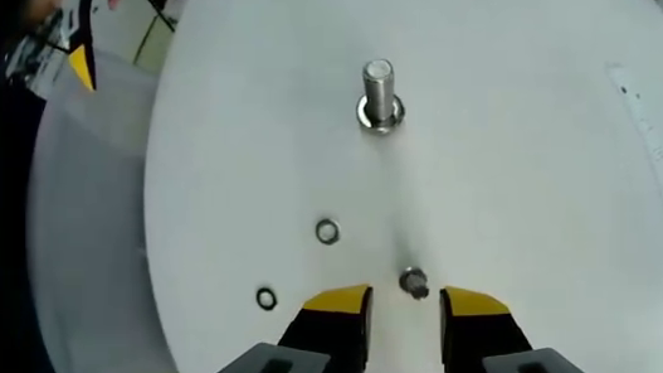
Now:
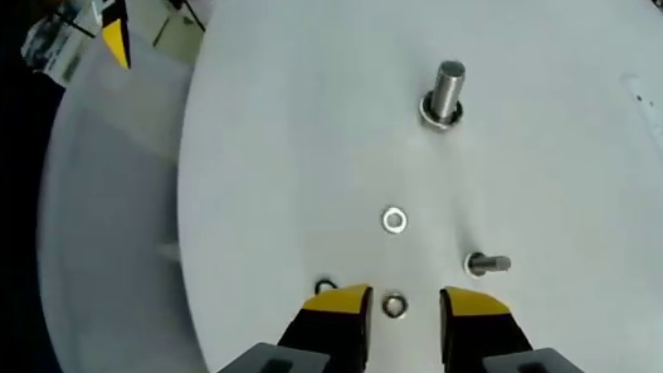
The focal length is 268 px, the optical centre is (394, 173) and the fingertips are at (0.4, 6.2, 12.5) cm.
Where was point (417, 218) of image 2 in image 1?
[352, 229]
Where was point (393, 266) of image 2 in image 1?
[327, 279]
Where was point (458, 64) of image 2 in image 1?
[385, 65]
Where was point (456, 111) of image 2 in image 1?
[395, 113]
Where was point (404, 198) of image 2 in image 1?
[339, 208]
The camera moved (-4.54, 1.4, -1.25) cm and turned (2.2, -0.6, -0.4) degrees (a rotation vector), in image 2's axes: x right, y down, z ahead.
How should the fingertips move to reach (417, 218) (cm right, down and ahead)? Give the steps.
Match in image 1: (352, 229)
Lens distortion: small
With the camera's turn undone = (352, 229) rotated by (-2.2, 0.6, 0.4) degrees = (354, 239)
Parallax in x = 354 - 417 = -63 px
Pixels from centre = 354 - 394 = -40 px
Depth = (focal length · move right - pixels from centre · move ahead) / parallax = (268 · (-4.54) - (-40) · (-1.25)) / (-63) = (-1216.72 - 50) / (-63) = -1266.72 / (-63) = 20.1 cm
Right of the camera = (x - centre x) · depth / focal length = (417 - 394) · 20.1 / 268 = 1.7 cm
Down from the camera = (y - centre y) · depth / focal length = (218 - 173) · 20.1 / 268 = 3.4 cm
From the fingertips = (right, down, depth) - fingertips = (1.7, 3.4, 20.1) - (0.4, 6.2, 12.5) = (1.3, -2.8, 7.6) cm
Between the fingers? no
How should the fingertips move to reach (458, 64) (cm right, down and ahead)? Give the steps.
Match in image 1: (385, 65)
Lens distortion: too large to triangulate
Depth by eye ≈ 16.8 cm
Right of the camera ≈ 4.4 cm
Down from the camera ≈ -7.4 cm
From the fingertips = (right, down, depth) - fingertips = (4.4, -7.4, 16.8) - (0.4, 6.2, 12.5) = (4.0, -13.6, 4.3) cm
Between the fingers? no
